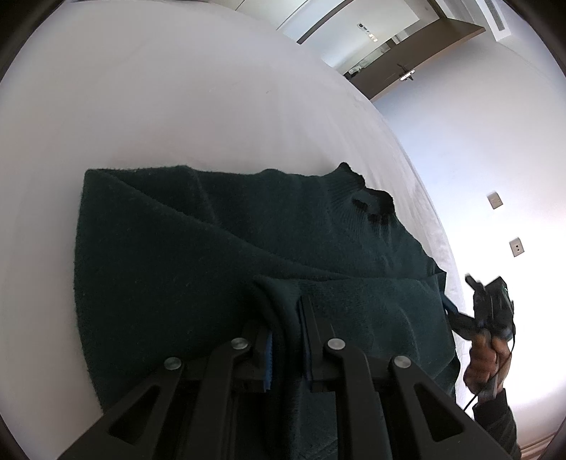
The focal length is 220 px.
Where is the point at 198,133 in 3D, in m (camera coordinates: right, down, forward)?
(-0.059, -0.069, 0.137)

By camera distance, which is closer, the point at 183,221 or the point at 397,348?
the point at 183,221

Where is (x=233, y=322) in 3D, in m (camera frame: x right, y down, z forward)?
(-0.023, 0.043, 0.094)

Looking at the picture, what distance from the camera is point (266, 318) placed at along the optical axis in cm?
9.3

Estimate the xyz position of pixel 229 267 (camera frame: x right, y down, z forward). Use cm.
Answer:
(-2.5, 1.8, 10.2)

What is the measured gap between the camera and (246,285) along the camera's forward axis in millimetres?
104

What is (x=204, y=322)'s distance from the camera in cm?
8.6

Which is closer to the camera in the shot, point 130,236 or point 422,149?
point 130,236

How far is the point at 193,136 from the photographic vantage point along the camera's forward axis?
0.435ft

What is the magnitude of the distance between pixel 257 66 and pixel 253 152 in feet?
0.735

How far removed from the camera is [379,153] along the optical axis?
0.443m

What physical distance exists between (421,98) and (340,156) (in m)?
1.896

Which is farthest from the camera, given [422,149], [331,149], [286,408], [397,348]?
[422,149]

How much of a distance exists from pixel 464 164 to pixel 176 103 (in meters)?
1.689

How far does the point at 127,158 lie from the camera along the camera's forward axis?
95 mm

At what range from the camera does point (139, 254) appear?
7.8 centimetres

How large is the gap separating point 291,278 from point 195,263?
5.9cm

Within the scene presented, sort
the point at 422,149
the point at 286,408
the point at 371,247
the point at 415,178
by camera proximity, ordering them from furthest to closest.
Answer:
1. the point at 422,149
2. the point at 415,178
3. the point at 371,247
4. the point at 286,408

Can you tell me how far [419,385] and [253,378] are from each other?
56mm

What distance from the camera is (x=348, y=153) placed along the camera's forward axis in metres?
0.306

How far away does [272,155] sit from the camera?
0.589 ft

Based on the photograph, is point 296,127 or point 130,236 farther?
point 296,127

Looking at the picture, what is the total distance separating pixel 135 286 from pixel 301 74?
50.6cm
